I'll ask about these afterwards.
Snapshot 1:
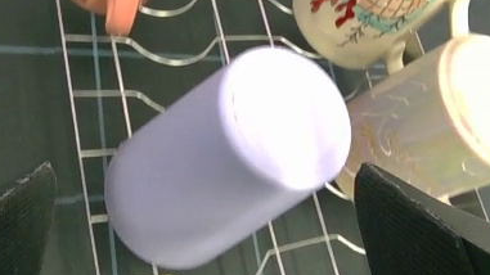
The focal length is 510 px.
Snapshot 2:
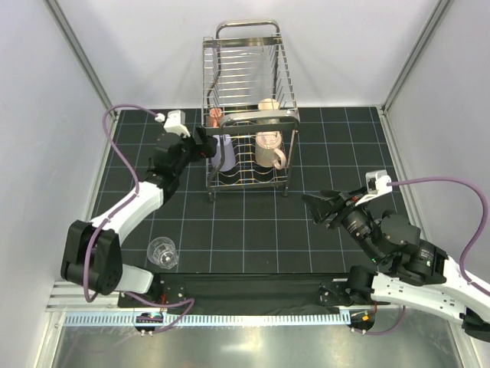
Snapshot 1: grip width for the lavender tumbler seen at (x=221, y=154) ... 66mm.
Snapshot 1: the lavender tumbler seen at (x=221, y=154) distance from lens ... 191mm.
